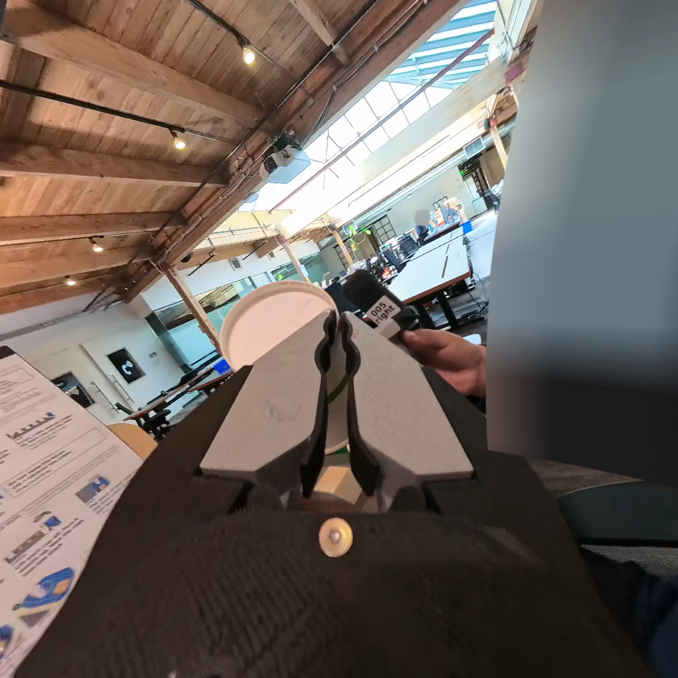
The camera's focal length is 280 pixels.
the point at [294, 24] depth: 293 centimeters.
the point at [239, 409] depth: 8 centimeters.
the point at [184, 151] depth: 386 centimeters.
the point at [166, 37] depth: 241 centimeters.
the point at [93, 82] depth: 242 centimeters.
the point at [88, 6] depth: 196 centimeters.
